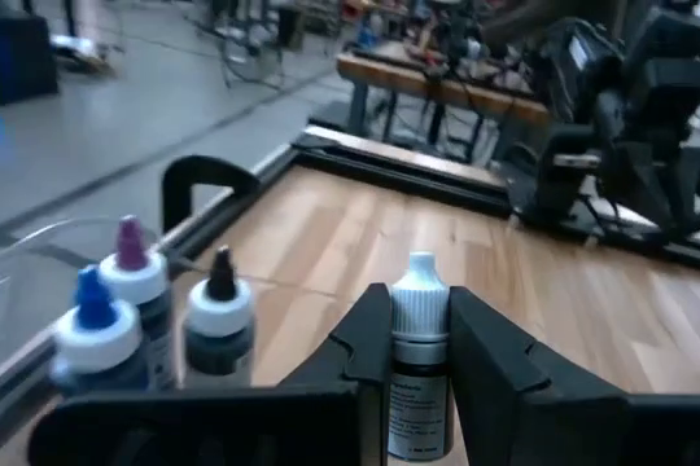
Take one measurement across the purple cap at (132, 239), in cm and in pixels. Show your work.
Actual size: about 2.4 cm
Edges: (132, 216), (132, 269)
Size in the image = 269 - 216 = 53 px
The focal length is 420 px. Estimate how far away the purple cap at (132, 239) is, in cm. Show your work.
Distance from the camera = focal length * actual size / size in the image = 420 * 2.4 / 53 = 19.0 cm
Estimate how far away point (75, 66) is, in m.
3.038
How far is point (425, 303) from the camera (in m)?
0.098
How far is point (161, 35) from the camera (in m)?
3.839
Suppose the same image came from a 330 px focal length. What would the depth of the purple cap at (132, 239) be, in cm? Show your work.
Distance from the camera = focal length * actual size / size in the image = 330 * 2.4 / 53 = 14.9 cm
